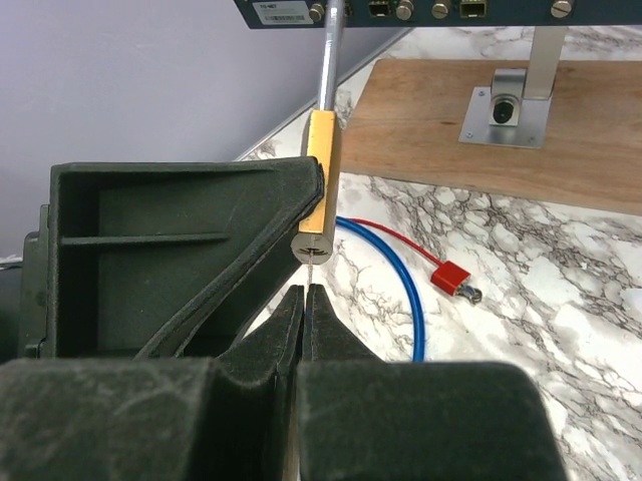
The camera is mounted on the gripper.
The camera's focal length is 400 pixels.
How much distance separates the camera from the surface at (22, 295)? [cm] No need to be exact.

Approx. 13 cm

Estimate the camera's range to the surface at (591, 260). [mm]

Approx. 418 mm

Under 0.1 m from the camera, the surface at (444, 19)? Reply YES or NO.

NO

